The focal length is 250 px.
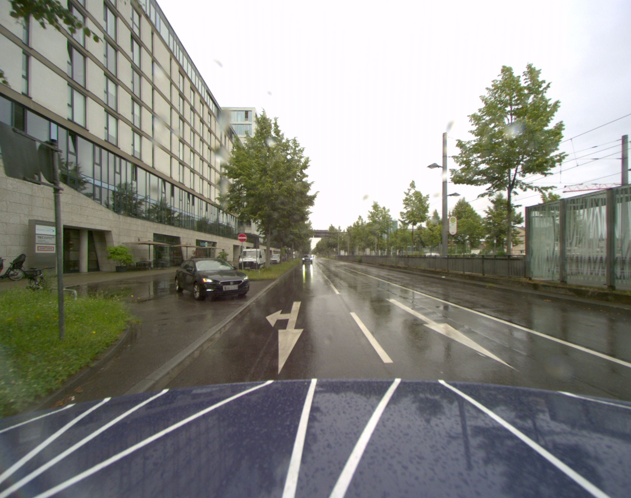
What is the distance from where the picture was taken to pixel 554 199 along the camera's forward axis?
780 inches

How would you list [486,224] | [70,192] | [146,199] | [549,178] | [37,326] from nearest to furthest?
[37,326]
[549,178]
[70,192]
[146,199]
[486,224]

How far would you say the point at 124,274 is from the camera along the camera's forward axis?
1885 centimetres

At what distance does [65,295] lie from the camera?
261 inches

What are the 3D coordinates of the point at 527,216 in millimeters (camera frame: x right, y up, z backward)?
(7589, 1163, -8937)

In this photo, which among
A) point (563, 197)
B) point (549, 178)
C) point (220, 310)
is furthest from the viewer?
point (563, 197)

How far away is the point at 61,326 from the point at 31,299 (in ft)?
10.7

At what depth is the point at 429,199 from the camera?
752 inches

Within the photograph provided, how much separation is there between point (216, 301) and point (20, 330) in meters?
4.62

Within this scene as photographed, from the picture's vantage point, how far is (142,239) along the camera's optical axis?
24230mm

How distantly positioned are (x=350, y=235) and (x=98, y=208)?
38760mm

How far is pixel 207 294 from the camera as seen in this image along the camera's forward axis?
7.86 meters

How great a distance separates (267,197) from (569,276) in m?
14.9

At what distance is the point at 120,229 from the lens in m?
21.4

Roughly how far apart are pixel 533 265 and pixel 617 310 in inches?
118

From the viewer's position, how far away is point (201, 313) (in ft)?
22.7

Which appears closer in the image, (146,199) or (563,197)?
(563,197)

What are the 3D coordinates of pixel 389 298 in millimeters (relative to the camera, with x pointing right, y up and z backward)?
(2652, -1781, -8834)

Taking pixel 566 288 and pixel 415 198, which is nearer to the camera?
pixel 566 288

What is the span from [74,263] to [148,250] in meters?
5.51

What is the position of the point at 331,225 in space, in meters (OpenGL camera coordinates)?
(5.04, 7.31, -79.59)

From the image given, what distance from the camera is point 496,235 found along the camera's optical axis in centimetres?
4036

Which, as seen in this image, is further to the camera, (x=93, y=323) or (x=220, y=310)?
(x=220, y=310)
